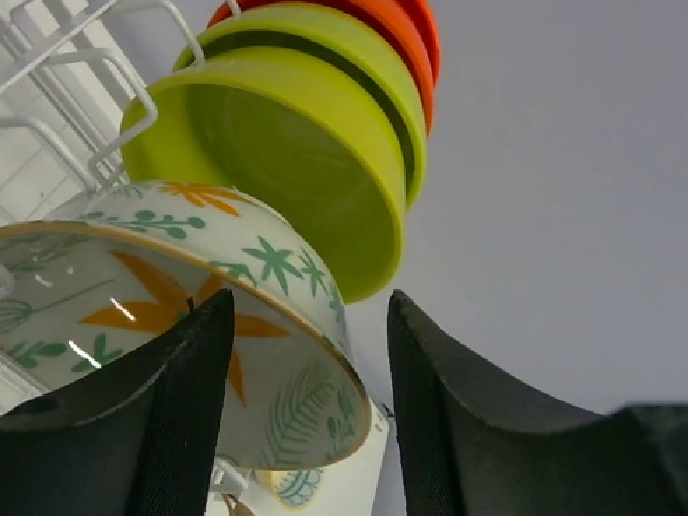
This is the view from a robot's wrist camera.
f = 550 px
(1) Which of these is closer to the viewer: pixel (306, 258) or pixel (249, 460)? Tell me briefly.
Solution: Pixel (306, 258) is nearer the lens.
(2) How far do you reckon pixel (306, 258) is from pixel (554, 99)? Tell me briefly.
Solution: Around 383 millimeters, point to point.
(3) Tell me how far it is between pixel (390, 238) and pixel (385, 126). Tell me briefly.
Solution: Straight line: 41 millimeters.
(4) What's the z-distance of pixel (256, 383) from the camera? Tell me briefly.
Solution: Pixel (256, 383) sits about 198 millimeters away.
